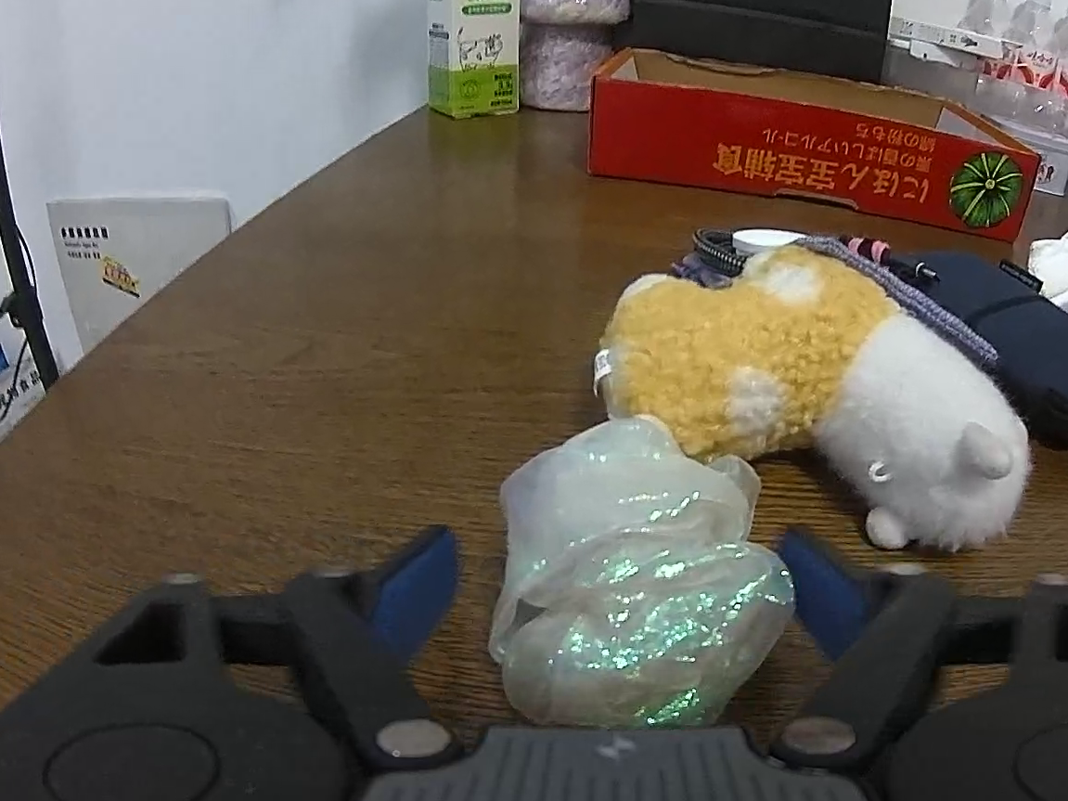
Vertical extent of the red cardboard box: 2.8 inches
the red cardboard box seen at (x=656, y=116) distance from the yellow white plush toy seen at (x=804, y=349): 11.7 inches
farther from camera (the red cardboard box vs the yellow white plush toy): the red cardboard box
